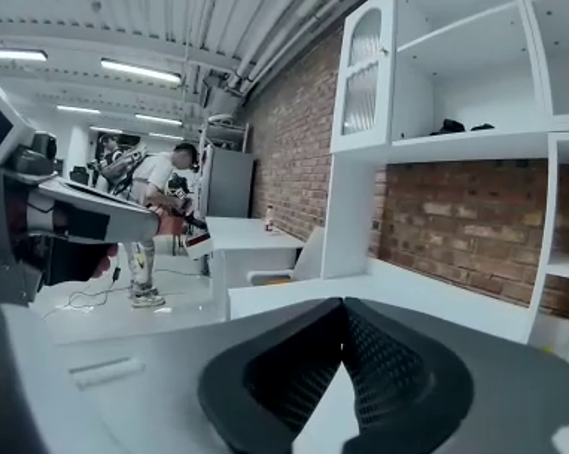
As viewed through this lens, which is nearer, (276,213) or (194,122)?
(276,213)

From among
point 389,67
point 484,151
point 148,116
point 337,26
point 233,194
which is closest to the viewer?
point 484,151

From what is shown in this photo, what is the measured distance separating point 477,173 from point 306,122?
1.412m

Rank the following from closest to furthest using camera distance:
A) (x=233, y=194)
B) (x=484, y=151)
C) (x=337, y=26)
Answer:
1. (x=484, y=151)
2. (x=337, y=26)
3. (x=233, y=194)

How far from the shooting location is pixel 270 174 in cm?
236.0

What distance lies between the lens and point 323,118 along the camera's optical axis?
1461 mm

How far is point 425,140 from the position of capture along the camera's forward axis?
0.452 metres

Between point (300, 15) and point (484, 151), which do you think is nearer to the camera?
point (484, 151)

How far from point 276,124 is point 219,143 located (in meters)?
1.374

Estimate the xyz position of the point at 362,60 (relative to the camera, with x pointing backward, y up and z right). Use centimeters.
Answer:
(-63.5, 59.8, 25.3)

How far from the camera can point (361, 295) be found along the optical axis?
761 millimetres

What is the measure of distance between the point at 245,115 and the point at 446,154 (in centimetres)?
379.1

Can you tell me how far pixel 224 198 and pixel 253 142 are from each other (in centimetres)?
90.1

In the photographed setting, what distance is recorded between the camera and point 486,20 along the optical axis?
25.0 cm

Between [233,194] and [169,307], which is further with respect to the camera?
[233,194]

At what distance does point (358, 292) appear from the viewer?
31.04 inches

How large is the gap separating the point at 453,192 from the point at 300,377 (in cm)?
83.6

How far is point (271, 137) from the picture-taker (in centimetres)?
239.9

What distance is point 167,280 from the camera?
255.2 cm

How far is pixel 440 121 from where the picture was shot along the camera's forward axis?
0.606 meters

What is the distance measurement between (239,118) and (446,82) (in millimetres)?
4157

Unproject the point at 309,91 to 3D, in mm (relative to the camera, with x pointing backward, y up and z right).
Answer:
(-1675, 1128, 161)

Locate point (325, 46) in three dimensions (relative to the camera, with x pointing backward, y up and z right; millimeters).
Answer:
(-1465, 1459, 258)
